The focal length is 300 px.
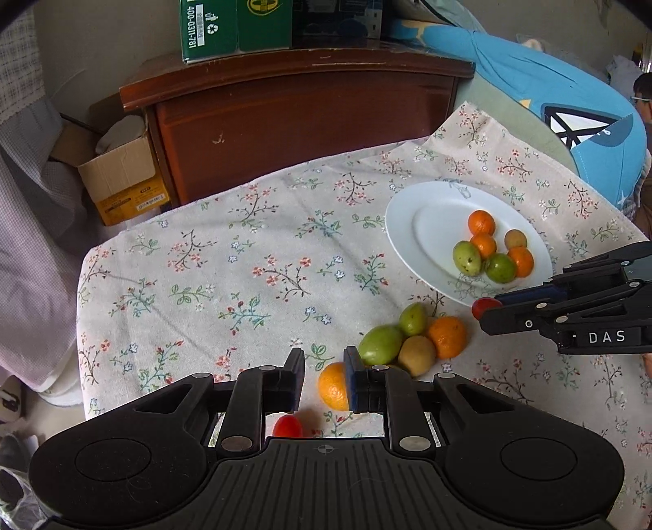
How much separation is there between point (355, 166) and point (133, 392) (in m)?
0.374

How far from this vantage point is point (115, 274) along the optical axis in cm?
26.3

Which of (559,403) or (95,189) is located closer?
(559,403)

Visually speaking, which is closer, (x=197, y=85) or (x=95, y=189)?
(x=197, y=85)

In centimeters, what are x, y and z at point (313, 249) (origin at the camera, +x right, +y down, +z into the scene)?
(-1.3, -3.2, 29.4)

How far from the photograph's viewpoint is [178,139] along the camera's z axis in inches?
11.10

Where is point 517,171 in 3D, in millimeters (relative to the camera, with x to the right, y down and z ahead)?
(283, -164, 366)

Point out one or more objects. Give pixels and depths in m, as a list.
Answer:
- flowered tablecloth [245, 265]: 0.282 m

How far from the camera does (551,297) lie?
16.5cm

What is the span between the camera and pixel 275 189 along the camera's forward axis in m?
0.346

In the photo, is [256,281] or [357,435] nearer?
[357,435]

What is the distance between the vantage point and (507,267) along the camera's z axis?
255 mm

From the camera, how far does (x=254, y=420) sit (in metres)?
0.070

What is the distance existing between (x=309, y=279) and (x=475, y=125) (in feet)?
1.176

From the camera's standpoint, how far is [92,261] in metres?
0.266

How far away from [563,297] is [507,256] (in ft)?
0.355

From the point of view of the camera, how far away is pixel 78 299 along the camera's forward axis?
24.4cm

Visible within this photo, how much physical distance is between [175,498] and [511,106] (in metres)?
0.516
